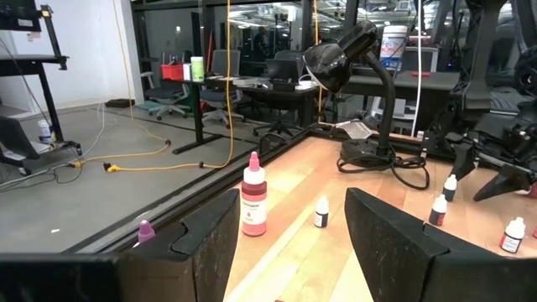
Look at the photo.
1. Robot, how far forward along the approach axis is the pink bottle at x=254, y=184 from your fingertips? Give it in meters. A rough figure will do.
0.22 m
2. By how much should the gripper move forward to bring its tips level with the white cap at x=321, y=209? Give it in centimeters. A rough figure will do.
25 cm
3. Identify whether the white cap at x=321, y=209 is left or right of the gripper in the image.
right
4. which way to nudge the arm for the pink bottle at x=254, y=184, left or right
left
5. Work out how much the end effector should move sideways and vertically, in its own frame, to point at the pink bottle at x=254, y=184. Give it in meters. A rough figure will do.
left by 0.03 m, then down by 0.10 m
